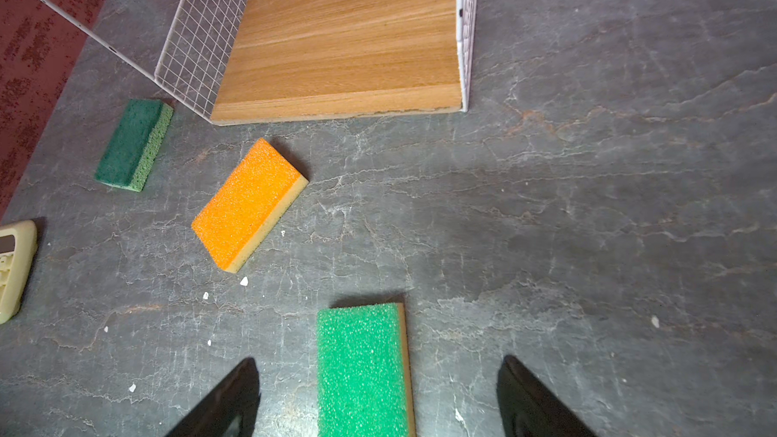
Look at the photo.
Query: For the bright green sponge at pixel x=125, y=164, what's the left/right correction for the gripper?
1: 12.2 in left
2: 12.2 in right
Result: 1
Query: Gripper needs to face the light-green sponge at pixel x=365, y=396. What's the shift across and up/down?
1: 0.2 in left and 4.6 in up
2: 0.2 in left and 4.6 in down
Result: 2
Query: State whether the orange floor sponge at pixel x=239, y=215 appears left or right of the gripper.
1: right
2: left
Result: 2
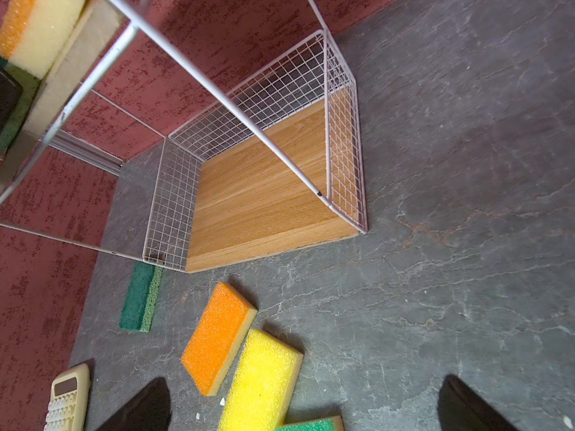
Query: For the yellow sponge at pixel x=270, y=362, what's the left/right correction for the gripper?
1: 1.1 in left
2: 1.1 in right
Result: 1
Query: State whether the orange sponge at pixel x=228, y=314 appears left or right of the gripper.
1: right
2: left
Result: 2
